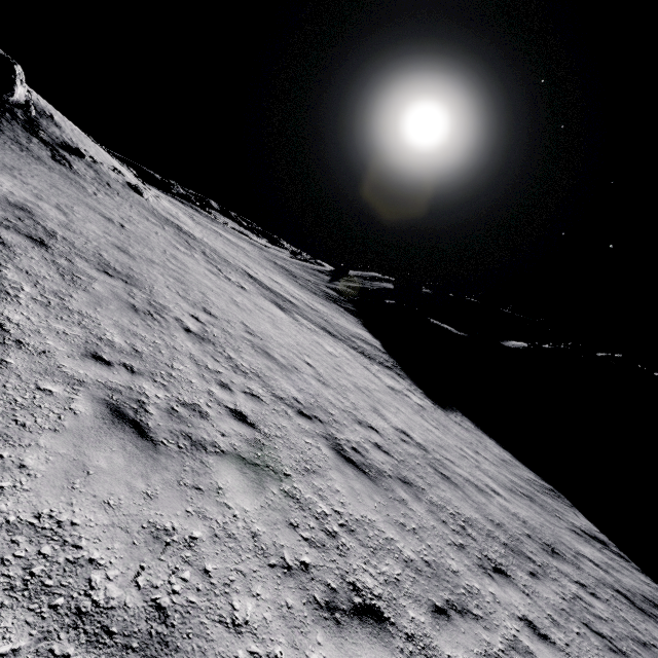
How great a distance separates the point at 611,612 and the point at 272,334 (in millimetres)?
11552

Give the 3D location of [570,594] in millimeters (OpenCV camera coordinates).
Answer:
(5224, 5759, 7129)

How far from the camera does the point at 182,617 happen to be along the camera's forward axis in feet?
8.49

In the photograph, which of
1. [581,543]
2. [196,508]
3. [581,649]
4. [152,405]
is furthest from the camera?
[581,543]

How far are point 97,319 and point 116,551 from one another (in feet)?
14.4

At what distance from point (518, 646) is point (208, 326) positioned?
28.3 ft

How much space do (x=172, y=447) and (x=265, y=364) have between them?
481 centimetres

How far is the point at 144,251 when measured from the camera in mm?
11914

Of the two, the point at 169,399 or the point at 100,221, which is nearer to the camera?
the point at 169,399

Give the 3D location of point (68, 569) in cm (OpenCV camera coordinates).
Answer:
(-193, 177, 243)

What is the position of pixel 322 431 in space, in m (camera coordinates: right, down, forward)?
(-0.15, 2.26, 7.26)

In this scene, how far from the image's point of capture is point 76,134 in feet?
77.7

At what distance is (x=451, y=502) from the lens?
7980 millimetres

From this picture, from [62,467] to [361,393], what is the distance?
32.4ft

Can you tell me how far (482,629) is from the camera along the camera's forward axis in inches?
179

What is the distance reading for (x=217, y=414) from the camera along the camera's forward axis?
17.7ft

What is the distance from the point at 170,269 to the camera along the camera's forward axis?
38.5ft

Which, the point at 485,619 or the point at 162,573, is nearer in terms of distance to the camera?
the point at 162,573

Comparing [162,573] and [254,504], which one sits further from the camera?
[254,504]

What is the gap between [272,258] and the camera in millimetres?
50688

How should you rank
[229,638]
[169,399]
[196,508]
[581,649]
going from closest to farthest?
[229,638]
[196,508]
[169,399]
[581,649]

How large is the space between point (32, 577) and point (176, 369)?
12.5ft

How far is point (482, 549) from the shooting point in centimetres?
671
